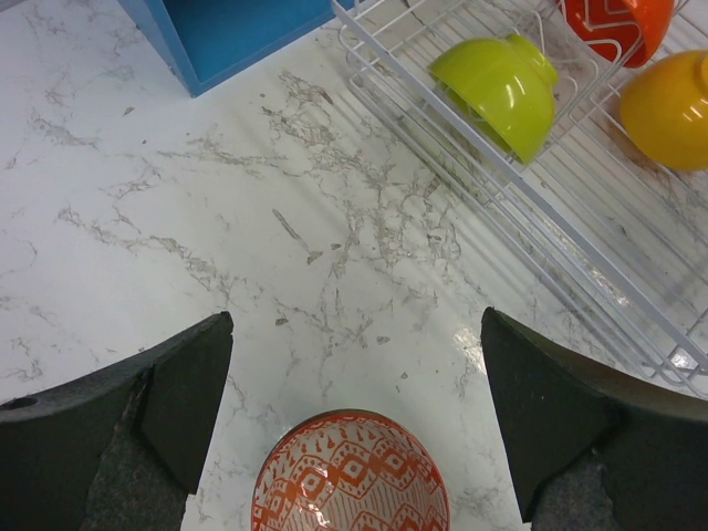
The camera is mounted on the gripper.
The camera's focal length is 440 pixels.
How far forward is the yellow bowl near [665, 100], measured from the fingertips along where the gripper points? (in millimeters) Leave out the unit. 270
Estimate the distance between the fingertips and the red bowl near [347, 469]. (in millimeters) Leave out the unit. 196
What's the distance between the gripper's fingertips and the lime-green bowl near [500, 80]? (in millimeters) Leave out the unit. 236
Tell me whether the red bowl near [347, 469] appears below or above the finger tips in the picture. below
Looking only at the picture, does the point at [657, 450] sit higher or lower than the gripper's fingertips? lower
